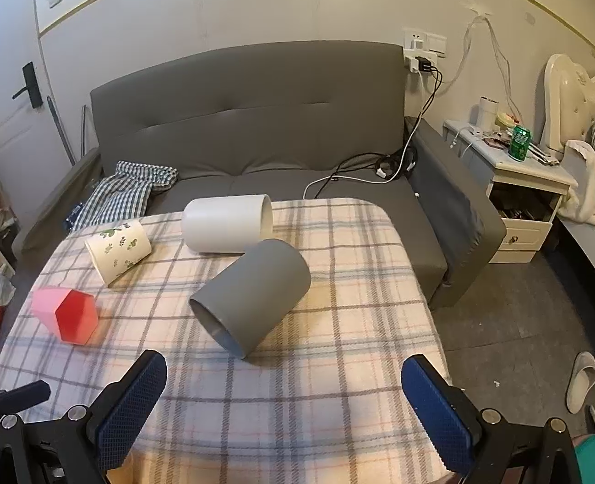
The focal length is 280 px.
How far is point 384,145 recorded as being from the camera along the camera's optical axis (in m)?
0.899

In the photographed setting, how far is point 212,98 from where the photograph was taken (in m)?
0.827

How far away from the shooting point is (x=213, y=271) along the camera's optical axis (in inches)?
13.00

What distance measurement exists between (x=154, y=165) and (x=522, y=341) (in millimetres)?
1486

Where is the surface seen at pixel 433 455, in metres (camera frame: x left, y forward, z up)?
(-0.114, 0.159, -0.168)

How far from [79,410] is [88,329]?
0.276 m

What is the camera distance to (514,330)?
749 mm

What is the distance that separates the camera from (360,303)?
28.6 cm

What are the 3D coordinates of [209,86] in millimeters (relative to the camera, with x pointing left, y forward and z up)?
(282, 806, 523)

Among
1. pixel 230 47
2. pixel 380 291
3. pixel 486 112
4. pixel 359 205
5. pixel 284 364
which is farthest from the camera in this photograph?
pixel 486 112

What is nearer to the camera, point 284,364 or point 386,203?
point 284,364

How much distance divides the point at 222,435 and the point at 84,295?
22.1 cm

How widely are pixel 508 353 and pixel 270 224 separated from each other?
88.9 cm

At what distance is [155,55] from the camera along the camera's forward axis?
78.7 cm

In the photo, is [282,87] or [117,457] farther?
[282,87]

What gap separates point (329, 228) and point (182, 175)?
78.1cm

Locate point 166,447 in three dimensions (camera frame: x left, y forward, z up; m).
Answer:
(0.110, 0.172, -0.170)

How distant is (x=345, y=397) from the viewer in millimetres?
210

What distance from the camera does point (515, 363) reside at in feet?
2.153

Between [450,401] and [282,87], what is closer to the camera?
[450,401]

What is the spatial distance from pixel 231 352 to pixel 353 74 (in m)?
0.874

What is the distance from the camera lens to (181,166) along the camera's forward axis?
37.25 inches

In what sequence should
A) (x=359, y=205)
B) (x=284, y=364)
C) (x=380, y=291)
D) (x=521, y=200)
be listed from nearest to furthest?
(x=284, y=364) → (x=380, y=291) → (x=359, y=205) → (x=521, y=200)
